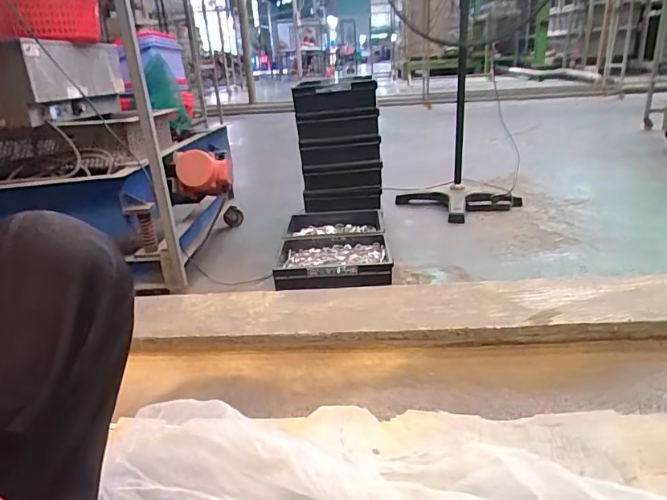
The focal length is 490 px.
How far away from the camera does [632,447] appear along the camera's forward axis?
613 millimetres

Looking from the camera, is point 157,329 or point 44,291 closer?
point 44,291

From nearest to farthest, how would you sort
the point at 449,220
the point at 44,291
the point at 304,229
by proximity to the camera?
the point at 44,291, the point at 304,229, the point at 449,220

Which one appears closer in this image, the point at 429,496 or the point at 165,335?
the point at 429,496

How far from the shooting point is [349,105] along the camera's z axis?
76.44 inches

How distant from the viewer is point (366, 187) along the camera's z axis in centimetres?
204.3

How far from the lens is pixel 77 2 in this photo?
1.463 metres

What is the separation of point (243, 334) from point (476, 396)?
0.515 metres

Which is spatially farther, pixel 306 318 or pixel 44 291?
pixel 306 318

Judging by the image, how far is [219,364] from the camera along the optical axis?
108.7 cm

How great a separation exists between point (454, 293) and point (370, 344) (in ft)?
0.859

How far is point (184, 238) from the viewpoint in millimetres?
1865

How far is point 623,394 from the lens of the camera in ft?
3.039

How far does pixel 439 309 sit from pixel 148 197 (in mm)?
908

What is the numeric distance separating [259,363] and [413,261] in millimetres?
1147

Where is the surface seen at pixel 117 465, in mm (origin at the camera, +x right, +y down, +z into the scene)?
(-237, 236, 534)

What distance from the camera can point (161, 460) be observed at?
0.537m

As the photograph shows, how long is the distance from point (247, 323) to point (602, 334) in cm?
78.8

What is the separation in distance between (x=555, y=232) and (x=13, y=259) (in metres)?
2.104

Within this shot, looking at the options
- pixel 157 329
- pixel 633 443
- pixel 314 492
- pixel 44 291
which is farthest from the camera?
pixel 157 329

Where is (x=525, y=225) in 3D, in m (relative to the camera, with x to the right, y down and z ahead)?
(0.857, -0.110, 2.178)

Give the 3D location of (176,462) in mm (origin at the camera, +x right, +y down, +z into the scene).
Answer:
(-172, 232, 532)

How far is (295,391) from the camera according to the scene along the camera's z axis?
988 millimetres
